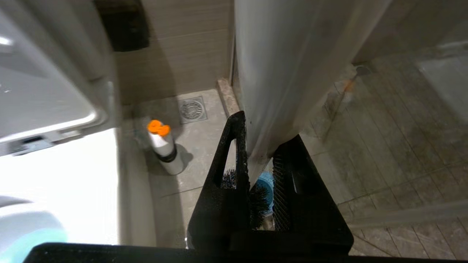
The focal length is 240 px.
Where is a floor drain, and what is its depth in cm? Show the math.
Pixel: (192, 111)
Endpoints: (179, 112), (204, 107)
Size in the image = √((204 - 179)² + (112 - 107)²) = 25 px
Physical size ≈ 9.3 cm
Depth = focal length · physical size / size in the image = 240 · 9.3 / 25 = 89.3 cm
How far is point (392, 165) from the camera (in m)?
0.80
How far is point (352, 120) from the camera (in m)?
0.88
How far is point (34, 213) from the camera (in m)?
0.38
